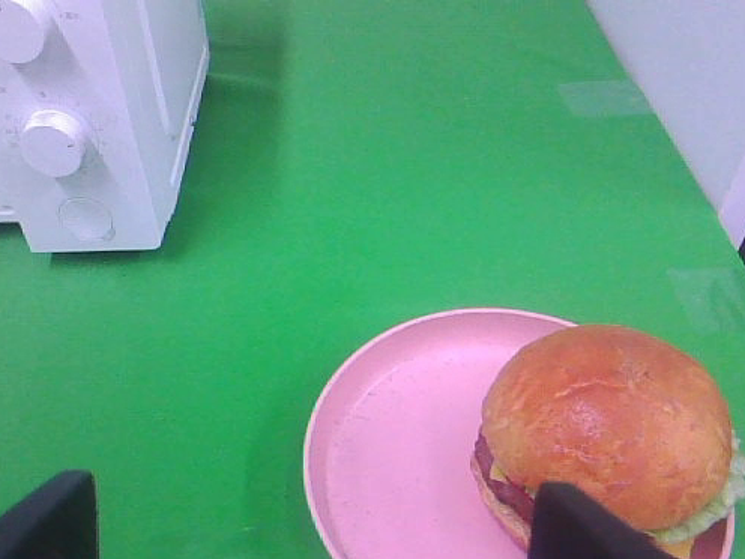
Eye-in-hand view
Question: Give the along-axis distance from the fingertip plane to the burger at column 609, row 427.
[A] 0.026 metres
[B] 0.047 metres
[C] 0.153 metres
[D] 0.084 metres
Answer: [C]

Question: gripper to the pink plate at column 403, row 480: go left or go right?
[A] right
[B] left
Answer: [A]

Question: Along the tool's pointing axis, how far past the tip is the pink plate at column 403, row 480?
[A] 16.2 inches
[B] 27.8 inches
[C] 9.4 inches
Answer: [C]

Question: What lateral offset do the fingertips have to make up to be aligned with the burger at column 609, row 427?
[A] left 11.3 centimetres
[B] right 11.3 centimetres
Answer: [B]

